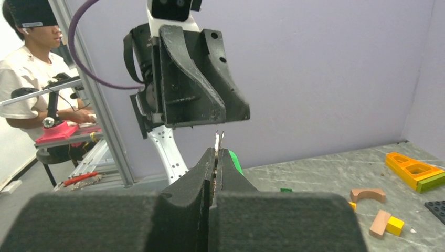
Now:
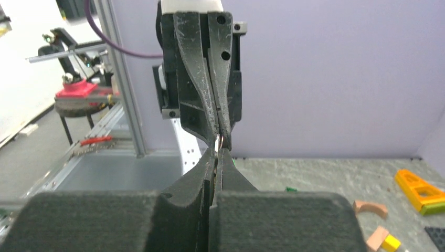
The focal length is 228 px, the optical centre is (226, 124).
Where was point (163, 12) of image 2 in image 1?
moved
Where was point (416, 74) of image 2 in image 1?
[381, 60]
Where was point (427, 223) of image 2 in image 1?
[426, 199]
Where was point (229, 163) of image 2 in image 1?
on the gripper
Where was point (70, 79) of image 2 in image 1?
[52, 122]
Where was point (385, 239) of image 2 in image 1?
[389, 221]
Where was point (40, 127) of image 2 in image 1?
[24, 182]
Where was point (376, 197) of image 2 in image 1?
[371, 183]
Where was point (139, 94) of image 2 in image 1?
[119, 121]
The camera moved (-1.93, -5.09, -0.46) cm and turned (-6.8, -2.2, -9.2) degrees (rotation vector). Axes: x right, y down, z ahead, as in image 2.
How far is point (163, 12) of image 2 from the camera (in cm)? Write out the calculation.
In image 1: it moved, so can't triangulate
Estimated depth: about 20.0 cm
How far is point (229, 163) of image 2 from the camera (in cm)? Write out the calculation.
In image 1: it moves with the camera, so can't triangulate
Estimated depth: about 11.2 cm
